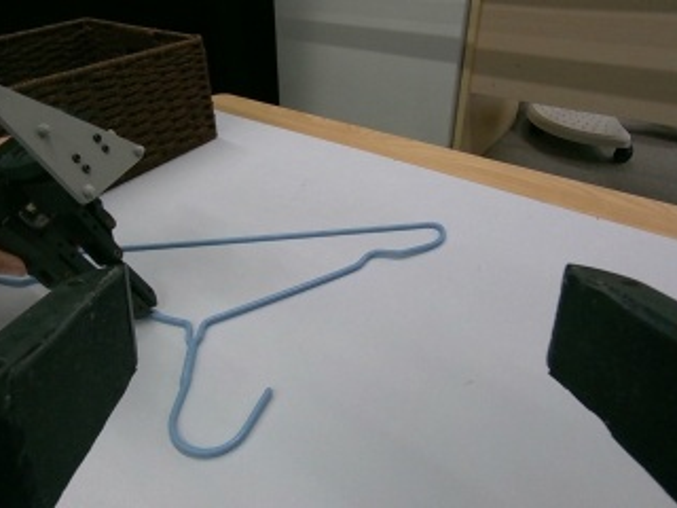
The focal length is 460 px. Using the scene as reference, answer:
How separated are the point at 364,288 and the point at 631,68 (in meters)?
1.226

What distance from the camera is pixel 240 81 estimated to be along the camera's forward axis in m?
1.492

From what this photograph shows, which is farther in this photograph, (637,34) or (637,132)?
(637,132)

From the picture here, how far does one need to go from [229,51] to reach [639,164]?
1469 mm

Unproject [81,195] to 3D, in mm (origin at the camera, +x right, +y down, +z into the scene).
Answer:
(-133, -30, 227)

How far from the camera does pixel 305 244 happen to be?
0.385 metres

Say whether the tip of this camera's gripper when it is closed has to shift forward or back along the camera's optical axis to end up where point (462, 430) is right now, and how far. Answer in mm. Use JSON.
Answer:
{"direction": "forward", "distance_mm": 138}

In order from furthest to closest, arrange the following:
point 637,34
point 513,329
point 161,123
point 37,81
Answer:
point 637,34
point 161,123
point 37,81
point 513,329

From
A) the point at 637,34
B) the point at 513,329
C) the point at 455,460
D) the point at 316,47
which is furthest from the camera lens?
the point at 316,47

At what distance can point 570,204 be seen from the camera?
45.1 cm

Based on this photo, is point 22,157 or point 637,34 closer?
point 22,157

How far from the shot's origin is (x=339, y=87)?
1.623 meters

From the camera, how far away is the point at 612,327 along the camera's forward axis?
0.275ft

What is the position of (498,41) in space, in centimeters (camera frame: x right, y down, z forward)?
(44.8, -60.2, 133.6)

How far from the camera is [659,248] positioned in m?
0.371

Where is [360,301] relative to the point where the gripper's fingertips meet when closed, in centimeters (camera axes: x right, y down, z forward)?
(1.6, 2.7, 21.8)

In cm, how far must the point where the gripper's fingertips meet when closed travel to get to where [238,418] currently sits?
17.7

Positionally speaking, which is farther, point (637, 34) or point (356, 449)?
point (637, 34)

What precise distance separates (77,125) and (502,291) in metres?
0.291

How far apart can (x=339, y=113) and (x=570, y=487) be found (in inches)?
62.45

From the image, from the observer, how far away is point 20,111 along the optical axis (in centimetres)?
20.6

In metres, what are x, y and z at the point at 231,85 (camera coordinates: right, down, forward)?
(-0.354, -0.555, 1.490)

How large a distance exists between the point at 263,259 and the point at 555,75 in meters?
1.248

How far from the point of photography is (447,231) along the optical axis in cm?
39.5

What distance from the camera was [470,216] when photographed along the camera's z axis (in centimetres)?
41.1

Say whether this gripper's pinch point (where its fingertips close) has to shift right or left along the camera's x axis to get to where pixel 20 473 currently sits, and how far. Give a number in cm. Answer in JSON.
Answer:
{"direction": "left", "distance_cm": 4.0}

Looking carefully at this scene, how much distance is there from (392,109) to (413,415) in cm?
146.0
